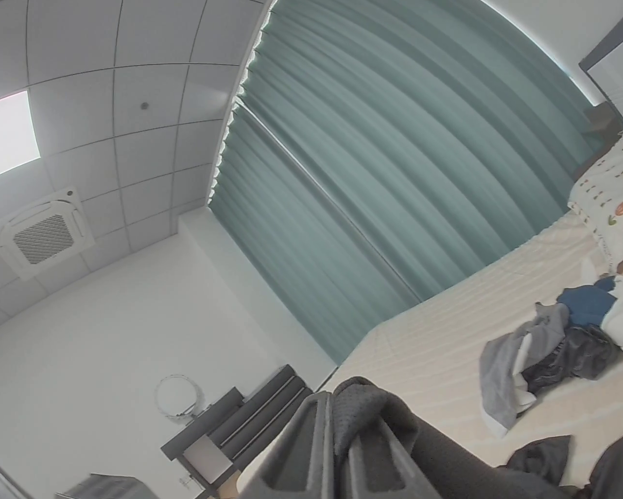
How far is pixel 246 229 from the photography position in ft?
10.160

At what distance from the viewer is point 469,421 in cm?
44.5

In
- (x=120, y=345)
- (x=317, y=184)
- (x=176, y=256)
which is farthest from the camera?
(x=176, y=256)

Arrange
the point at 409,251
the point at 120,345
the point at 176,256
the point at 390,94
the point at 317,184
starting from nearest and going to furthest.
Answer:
1. the point at 390,94
2. the point at 409,251
3. the point at 317,184
4. the point at 120,345
5. the point at 176,256

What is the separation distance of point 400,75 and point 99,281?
3794 millimetres

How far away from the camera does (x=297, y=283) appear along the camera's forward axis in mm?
2863

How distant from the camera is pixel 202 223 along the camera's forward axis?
3.330 meters

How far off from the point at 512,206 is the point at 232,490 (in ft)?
11.675

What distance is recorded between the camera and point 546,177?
1035 mm

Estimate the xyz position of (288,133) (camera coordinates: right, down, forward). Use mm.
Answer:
(-202, -998, 2089)

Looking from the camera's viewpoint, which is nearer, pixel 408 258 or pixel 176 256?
pixel 408 258

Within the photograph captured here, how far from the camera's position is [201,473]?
6.415ft

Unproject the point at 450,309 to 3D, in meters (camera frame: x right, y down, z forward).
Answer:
(0.671, 0.286, 1.090)

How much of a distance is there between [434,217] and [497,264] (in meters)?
0.605

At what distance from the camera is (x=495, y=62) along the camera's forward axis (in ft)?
3.207

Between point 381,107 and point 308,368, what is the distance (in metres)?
2.801

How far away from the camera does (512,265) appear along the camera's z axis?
914 millimetres

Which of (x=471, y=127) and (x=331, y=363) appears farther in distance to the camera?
(x=331, y=363)

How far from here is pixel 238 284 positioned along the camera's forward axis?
309.3 cm

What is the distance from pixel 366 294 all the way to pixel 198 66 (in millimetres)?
2487

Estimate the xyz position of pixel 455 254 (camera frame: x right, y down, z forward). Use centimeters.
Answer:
(98.9, 2.8, 157.3)

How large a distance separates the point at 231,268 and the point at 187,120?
179.7 cm

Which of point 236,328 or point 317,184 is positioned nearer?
point 317,184
